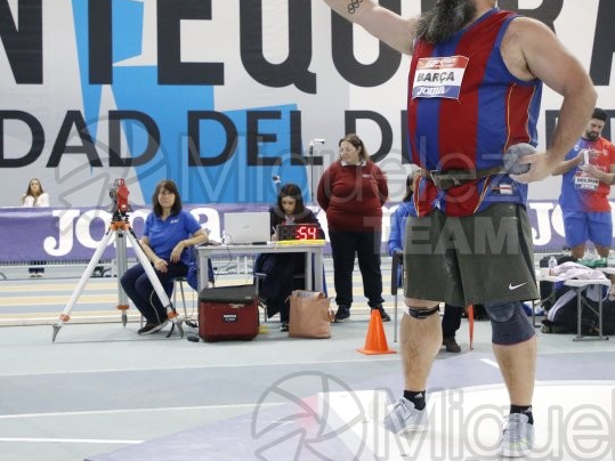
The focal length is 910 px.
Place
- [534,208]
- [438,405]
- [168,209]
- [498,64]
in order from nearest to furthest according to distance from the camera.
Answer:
[498,64] < [438,405] < [168,209] < [534,208]

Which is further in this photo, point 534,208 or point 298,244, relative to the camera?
point 534,208

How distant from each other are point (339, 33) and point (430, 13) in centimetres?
1145

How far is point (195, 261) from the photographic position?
7770 millimetres

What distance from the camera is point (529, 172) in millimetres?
3014

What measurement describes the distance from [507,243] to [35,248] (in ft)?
32.8

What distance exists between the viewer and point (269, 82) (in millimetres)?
14373

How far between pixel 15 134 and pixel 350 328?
7838 mm

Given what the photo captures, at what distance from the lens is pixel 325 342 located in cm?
716

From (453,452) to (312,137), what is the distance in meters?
11.6

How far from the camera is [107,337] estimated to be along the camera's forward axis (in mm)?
7476

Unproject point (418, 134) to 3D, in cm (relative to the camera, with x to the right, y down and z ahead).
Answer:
(40, -35, 325)

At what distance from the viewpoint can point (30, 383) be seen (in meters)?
5.43

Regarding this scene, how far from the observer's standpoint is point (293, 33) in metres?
14.4

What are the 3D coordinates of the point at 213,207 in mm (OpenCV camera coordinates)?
(-1318, -331, 12752)

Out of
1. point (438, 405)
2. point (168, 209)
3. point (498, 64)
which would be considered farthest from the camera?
point (168, 209)

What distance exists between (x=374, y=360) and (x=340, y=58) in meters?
9.11

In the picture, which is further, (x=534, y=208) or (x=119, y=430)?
(x=534, y=208)

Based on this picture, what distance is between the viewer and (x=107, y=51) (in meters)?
14.0

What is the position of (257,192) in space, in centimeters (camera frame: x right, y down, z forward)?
(-79, -60, 1416)

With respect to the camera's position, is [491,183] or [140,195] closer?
[491,183]

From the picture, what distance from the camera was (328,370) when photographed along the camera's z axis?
5.89 metres

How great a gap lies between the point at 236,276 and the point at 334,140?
3355 millimetres
